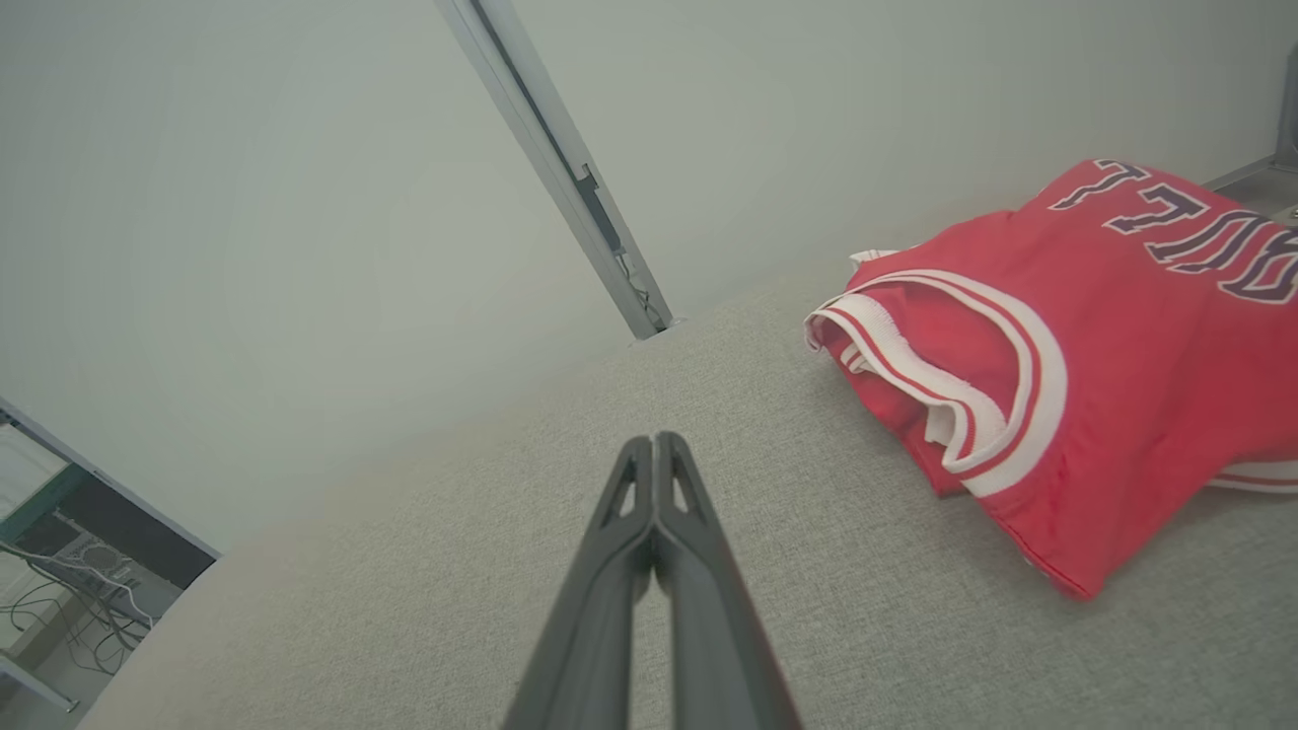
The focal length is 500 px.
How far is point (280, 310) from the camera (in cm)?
75.9
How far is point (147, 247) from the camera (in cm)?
69.9
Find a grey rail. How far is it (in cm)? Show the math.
Position in the image: (558, 162)
Opposite edges: (536, 173), (585, 144)
Size in pixels = sqrt((585 - 536)^2 + (173 - 144)^2) = 57 px
True size ≈ 7.8 cm
Distance from the camera = focal length * true size / size in pixels = 500 * 7.8 / 57 = 68.4 cm
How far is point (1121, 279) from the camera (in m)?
0.202
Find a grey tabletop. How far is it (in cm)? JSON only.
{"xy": [839, 582], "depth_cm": 21.6}
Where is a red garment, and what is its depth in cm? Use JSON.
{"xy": [1095, 335], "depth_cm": 19.0}
